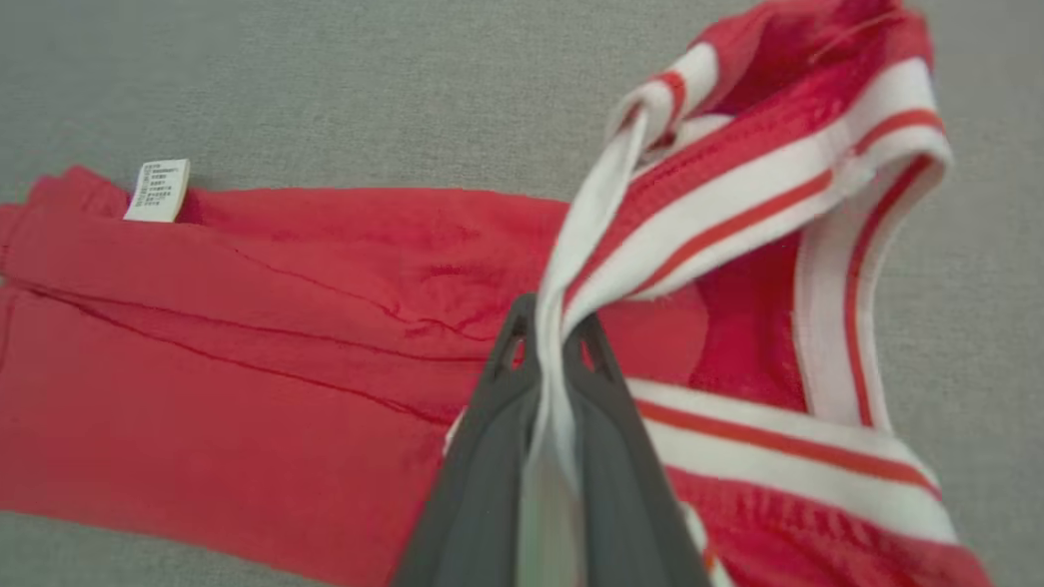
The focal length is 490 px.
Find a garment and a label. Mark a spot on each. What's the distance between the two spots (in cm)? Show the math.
Garment: at (214, 383), depth ≈ 19.1 cm
Label: at (165, 174), depth ≈ 21.2 cm
Gap in the image plane ≈ 9.6 cm
Depth gap = 21.2 − 19.1 = 2.1 cm
Total distance = √(gap in the image plane² + depth gap²) = √(9.6² + 2.1²) = 9.8 cm
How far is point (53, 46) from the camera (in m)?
0.28
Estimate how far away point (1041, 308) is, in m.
0.21
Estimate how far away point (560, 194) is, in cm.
22.5
